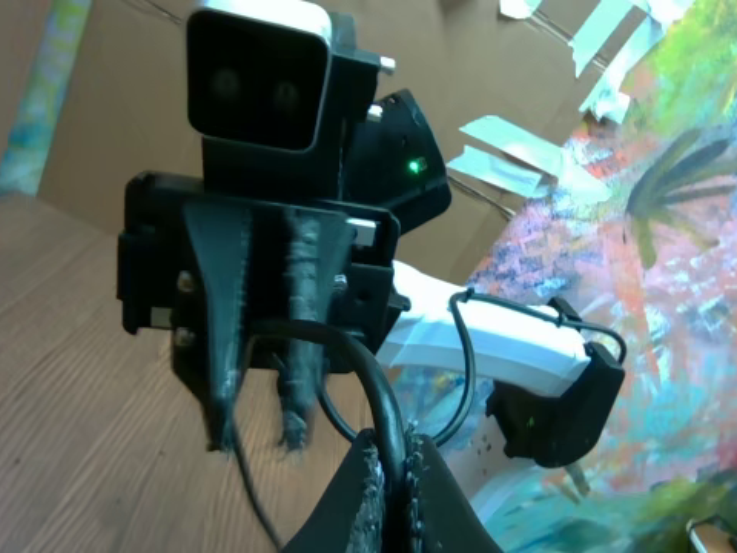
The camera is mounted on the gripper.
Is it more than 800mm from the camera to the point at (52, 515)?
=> No
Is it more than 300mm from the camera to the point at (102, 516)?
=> Yes
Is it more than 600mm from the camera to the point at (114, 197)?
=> Yes
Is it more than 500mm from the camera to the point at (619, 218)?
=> Yes
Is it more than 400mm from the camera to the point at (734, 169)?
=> Yes
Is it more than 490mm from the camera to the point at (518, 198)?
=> Yes
